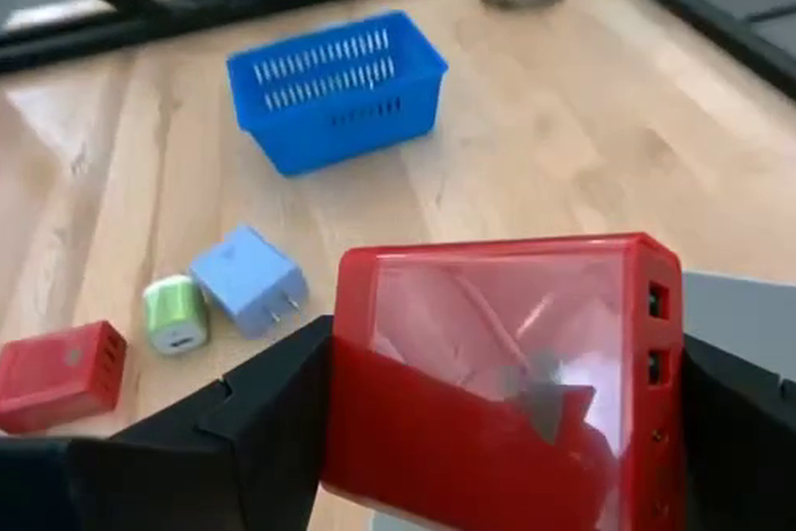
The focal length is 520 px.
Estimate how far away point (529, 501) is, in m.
0.072
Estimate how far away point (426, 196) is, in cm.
36.5
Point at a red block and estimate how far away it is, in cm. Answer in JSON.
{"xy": [57, 369], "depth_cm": 26.4}
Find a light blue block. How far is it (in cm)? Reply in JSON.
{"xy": [245, 274], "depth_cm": 29.4}
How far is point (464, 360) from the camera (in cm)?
8.0
